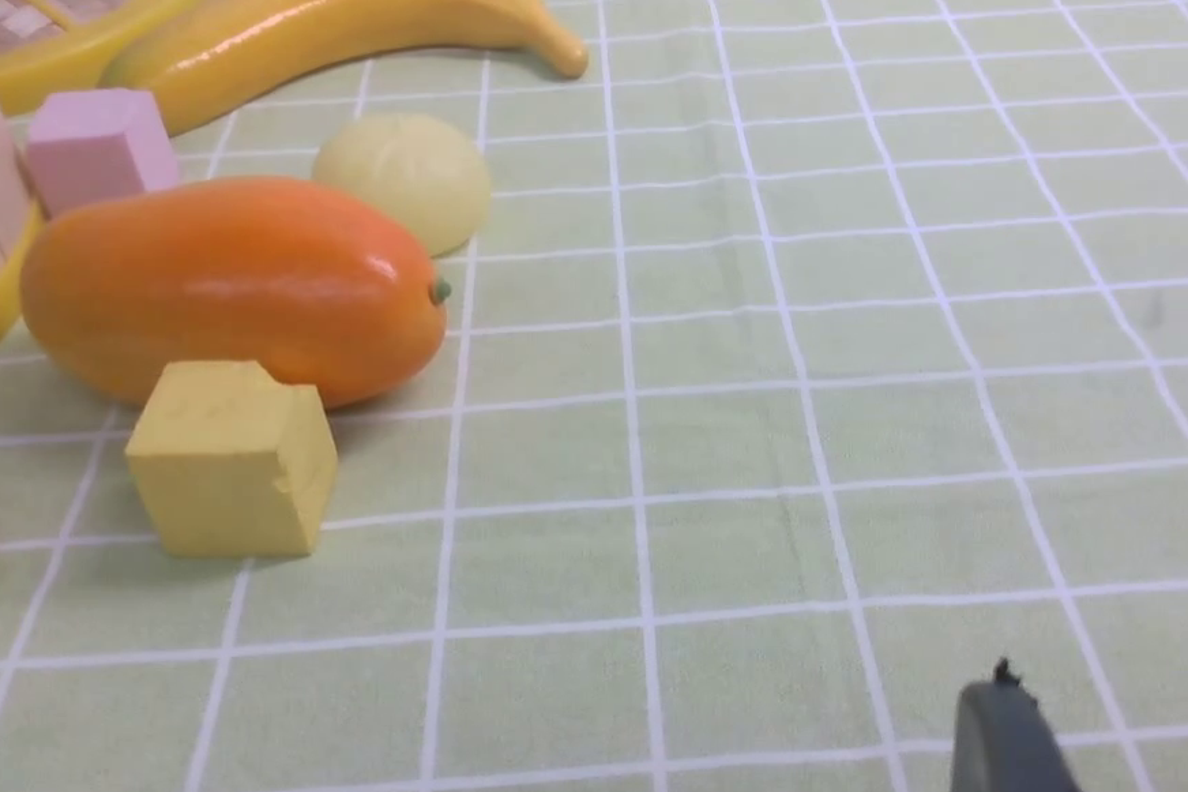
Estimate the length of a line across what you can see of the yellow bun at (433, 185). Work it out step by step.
Physical size: about 5.2 cm
Edge pixels: (343, 127), (487, 219)
Size in pixels = sqrt((487 - 343)^2 + (219 - 127)^2) = 171 px
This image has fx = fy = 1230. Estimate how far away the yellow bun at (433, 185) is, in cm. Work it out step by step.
Depth = focal length * physical size / size in pixels = 1230 * 5.2 / 171 = 37.4 cm
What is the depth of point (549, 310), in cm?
37.4
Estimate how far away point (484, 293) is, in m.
0.382
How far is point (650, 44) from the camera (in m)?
0.509
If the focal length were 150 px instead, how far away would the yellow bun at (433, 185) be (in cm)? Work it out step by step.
Depth = focal length * physical size / size in pixels = 150 * 5.2 / 171 = 4.6 cm
